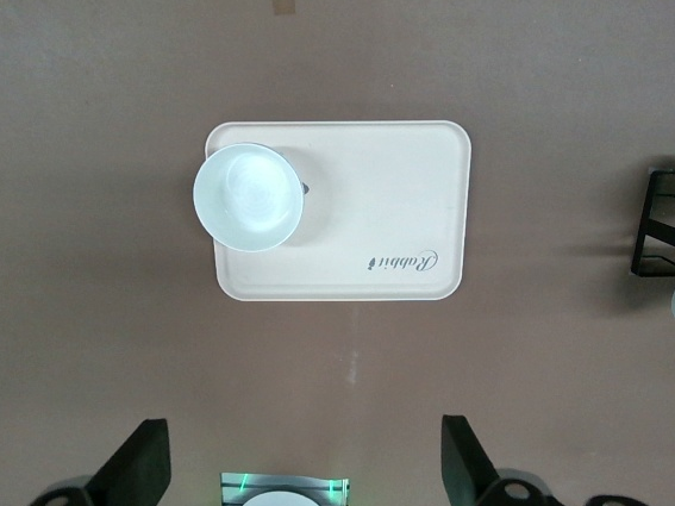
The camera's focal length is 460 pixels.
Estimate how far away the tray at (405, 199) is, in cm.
57.1
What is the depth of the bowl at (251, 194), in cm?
50.6
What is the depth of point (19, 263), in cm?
58.8
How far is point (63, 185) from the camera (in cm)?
55.7
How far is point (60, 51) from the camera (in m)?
0.512
